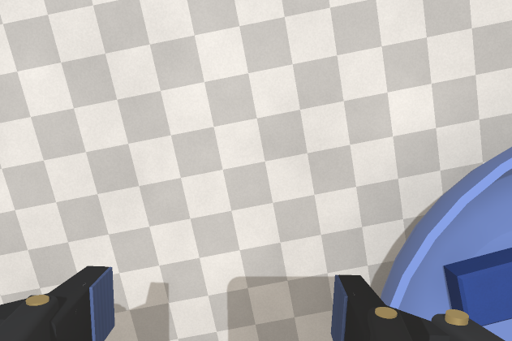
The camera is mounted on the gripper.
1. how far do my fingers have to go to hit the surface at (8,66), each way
Left by 9.4cm / up by 7.1cm / forward by 7.1cm
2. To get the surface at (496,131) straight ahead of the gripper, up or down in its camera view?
Up
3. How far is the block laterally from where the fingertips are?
Right by 11.0cm
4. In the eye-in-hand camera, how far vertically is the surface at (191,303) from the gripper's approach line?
Down by 3.5cm
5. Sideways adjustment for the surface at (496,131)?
Right by 11.2cm
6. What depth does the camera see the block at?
18.1cm
